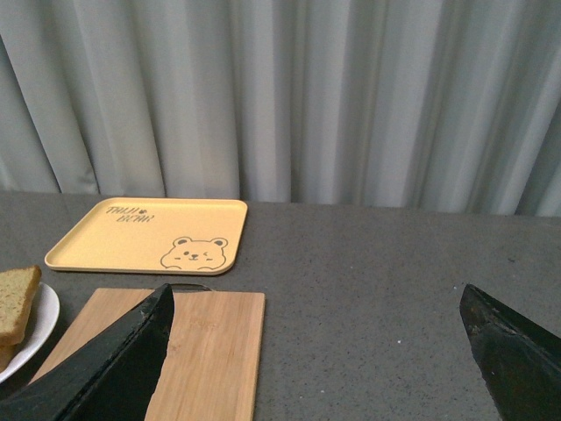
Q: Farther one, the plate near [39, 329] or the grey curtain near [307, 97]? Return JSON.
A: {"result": "grey curtain"}
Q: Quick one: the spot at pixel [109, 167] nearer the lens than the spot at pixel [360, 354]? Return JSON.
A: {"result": false}
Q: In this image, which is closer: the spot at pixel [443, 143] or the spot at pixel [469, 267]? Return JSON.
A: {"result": "spot at pixel [469, 267]"}
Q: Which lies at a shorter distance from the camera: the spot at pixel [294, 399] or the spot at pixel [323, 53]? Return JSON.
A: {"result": "spot at pixel [294, 399]"}
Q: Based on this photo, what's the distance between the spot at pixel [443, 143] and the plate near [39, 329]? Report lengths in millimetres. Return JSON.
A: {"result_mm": 724}
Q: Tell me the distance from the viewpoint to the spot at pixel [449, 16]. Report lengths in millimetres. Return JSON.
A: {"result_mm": 568}
